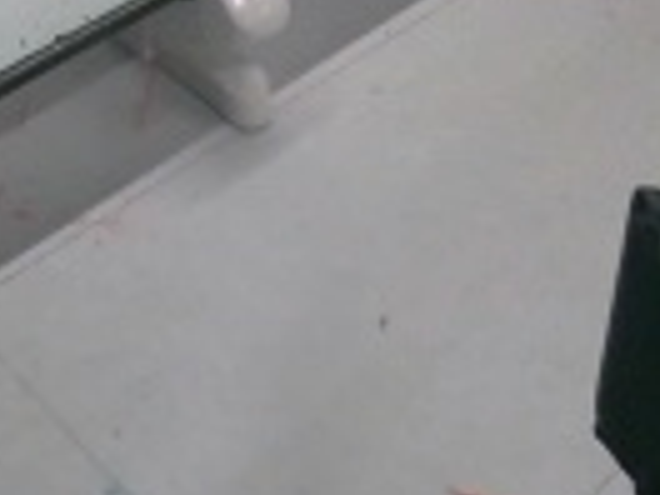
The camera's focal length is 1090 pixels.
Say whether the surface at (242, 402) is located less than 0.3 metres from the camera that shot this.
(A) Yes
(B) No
(A)
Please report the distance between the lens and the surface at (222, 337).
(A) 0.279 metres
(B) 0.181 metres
(B)
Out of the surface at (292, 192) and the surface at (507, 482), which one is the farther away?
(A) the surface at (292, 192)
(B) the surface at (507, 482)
(A)
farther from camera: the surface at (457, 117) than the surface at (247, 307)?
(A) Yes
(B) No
(A)
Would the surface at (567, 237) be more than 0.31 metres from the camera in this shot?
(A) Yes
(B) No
(B)
